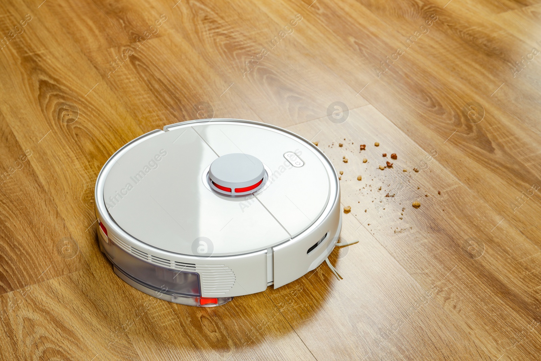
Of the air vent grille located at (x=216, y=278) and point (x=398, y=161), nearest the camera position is the air vent grille located at (x=216, y=278).
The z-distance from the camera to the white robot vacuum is 1093 millimetres.
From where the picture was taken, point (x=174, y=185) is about 1120 millimetres away.
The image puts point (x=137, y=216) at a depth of 1080 millimetres.
